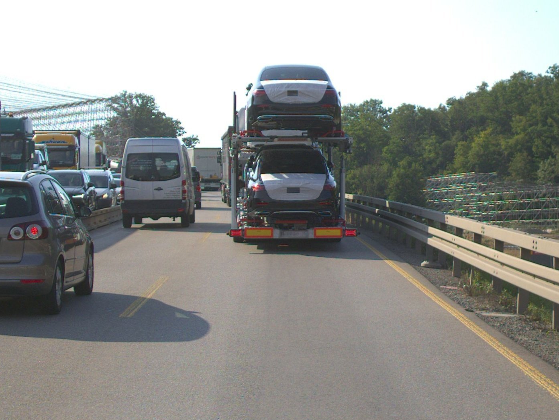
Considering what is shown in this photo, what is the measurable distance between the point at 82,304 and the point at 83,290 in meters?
0.29

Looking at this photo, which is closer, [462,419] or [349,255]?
[462,419]

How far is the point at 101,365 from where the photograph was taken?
11.3 m

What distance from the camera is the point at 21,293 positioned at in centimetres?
1389

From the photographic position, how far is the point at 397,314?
15.5 metres

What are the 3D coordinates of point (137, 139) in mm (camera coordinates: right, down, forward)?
(-4073, -1989, 39480)

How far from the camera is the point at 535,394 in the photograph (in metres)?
9.98

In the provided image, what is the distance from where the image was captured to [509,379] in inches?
422

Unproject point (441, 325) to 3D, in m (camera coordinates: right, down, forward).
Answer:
(1.72, 1.21, 14.55)

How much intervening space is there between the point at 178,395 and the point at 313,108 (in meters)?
17.3

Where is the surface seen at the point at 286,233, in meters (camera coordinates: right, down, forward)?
(0.13, 0.45, 26.93)

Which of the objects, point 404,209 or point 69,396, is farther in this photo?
point 404,209

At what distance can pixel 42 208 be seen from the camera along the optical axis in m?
14.1

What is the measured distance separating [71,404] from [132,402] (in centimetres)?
42

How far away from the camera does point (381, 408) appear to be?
924cm

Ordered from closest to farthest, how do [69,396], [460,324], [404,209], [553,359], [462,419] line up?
1. [462,419]
2. [69,396]
3. [553,359]
4. [460,324]
5. [404,209]

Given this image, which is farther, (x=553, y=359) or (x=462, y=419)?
(x=553, y=359)

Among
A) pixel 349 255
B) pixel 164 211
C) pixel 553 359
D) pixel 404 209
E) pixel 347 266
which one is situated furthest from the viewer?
pixel 164 211

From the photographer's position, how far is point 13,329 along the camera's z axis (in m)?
13.9

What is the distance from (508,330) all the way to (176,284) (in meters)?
6.40

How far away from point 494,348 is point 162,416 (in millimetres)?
4594

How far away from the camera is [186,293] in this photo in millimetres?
18019

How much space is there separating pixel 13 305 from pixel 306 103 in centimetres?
1327
